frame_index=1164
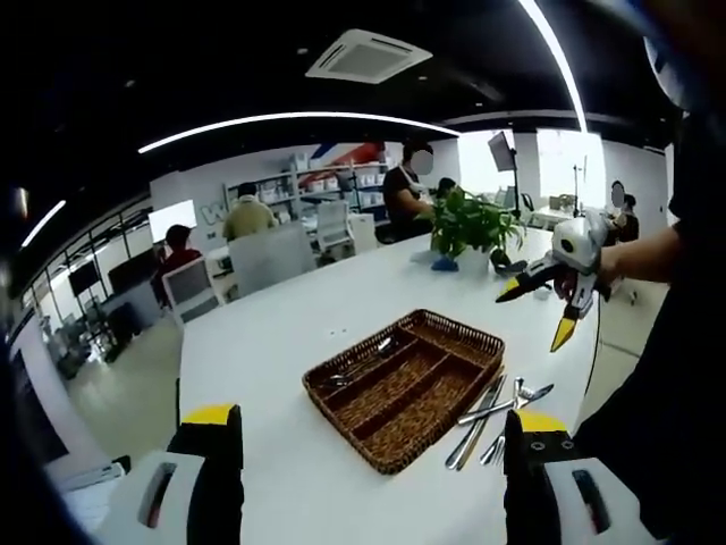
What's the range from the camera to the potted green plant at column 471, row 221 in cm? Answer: 74.5 cm
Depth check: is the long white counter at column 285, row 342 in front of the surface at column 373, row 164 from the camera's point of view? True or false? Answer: true
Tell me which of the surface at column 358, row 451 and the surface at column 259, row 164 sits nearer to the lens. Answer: the surface at column 358, row 451
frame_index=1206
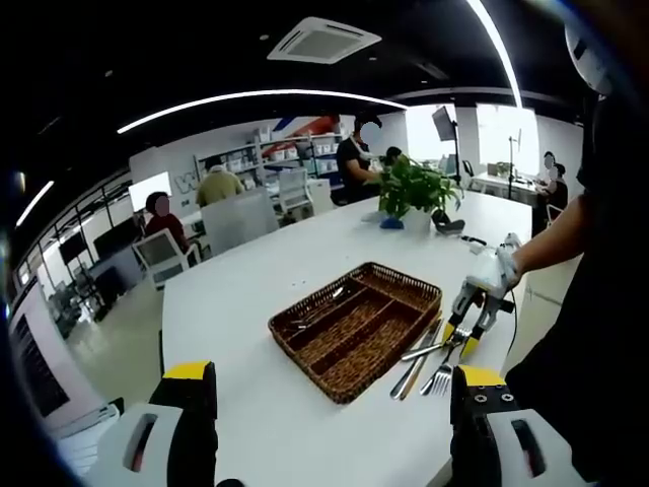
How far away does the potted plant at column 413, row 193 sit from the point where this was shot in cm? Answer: 77.7 cm
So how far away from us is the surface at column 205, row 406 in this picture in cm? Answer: 6.3 cm
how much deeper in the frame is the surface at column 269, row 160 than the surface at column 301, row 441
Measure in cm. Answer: 444.6 cm
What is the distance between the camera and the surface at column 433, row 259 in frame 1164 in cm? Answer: 109.7 cm
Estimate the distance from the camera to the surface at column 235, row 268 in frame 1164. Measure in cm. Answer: 110.2 cm
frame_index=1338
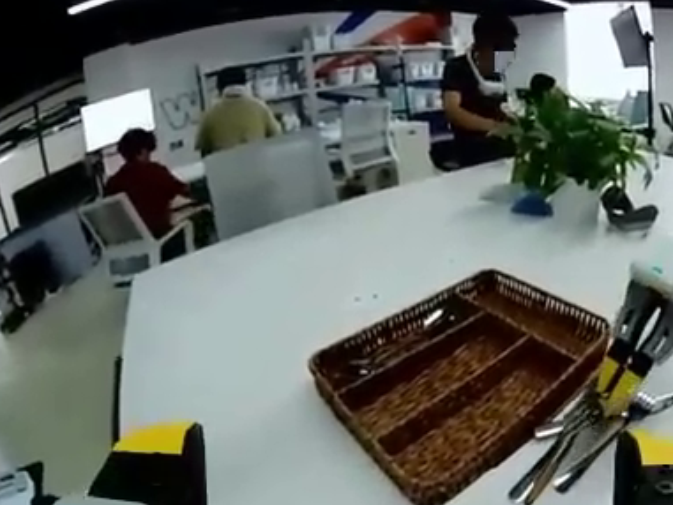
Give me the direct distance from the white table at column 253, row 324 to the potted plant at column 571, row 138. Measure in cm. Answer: 77.1 cm
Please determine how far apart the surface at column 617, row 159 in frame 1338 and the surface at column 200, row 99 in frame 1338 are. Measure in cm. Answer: 537.8 cm
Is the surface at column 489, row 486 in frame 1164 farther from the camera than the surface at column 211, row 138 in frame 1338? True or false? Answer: false
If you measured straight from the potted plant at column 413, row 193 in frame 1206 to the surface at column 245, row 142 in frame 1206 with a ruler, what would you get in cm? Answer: 521.7 cm
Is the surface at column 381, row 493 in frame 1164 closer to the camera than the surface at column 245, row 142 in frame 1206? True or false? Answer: true
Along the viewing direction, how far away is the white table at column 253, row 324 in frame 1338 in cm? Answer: 70.0 cm
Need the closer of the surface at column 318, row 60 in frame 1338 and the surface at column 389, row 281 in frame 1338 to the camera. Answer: the surface at column 389, row 281 in frame 1338
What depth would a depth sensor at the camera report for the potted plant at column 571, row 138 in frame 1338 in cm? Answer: 67.0 cm
